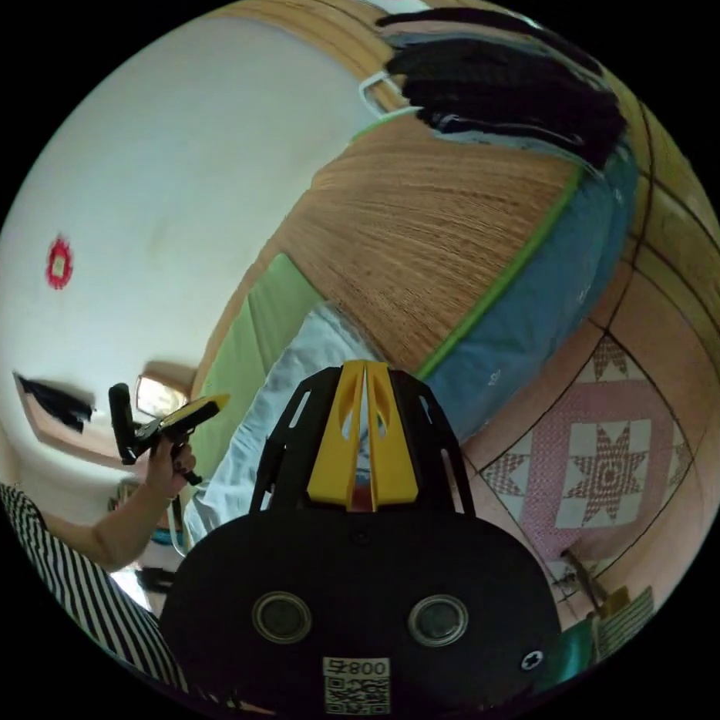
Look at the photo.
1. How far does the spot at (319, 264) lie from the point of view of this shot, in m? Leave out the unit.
0.555
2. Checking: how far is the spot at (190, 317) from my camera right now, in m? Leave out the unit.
1.089
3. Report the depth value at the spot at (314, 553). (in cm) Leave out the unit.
3.9
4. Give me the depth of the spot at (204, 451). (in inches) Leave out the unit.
32.2
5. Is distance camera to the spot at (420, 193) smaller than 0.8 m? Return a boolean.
True
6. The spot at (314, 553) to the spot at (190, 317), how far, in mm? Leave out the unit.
1498
